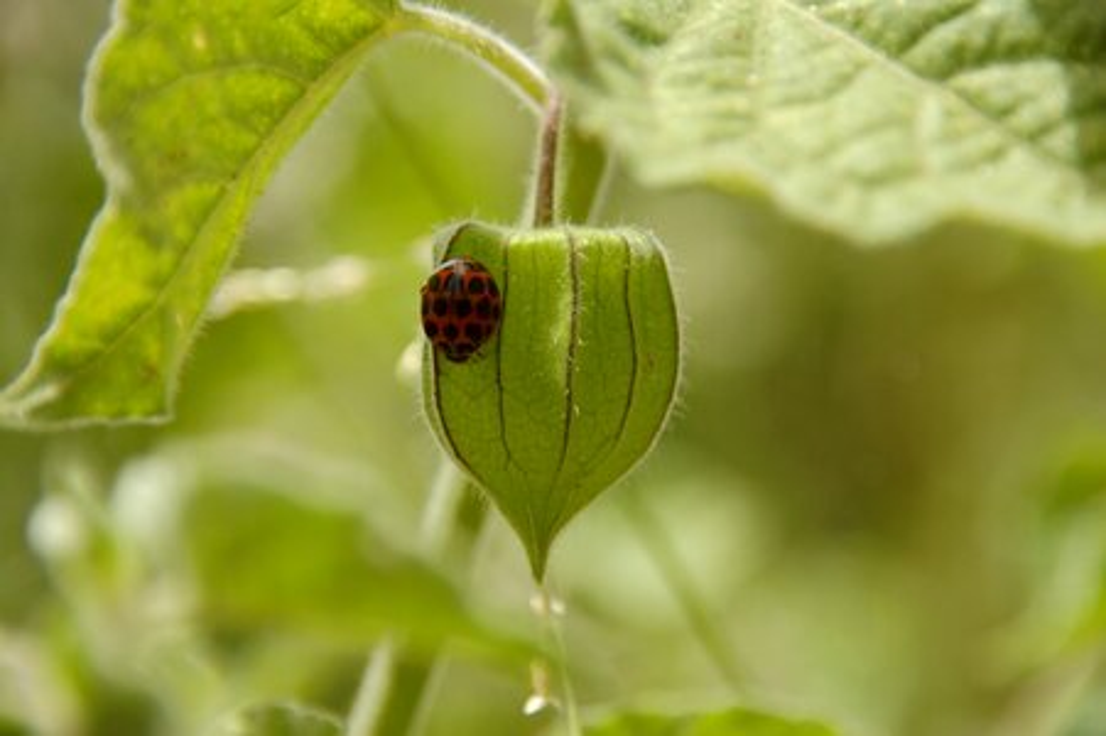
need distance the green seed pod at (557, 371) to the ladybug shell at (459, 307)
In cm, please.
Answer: 0.8 cm.
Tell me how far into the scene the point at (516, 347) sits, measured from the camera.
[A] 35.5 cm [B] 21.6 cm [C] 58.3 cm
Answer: [B] 21.6 cm
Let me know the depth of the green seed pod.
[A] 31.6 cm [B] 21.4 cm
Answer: [B] 21.4 cm
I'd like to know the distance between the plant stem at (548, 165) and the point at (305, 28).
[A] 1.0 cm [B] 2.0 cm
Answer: [B] 2.0 cm
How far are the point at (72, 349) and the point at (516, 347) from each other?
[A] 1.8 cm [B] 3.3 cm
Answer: [B] 3.3 cm
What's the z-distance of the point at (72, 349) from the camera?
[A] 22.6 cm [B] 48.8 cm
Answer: [A] 22.6 cm
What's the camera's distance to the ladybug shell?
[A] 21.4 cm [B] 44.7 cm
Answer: [A] 21.4 cm
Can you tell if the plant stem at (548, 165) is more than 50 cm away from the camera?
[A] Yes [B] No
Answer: [B] No
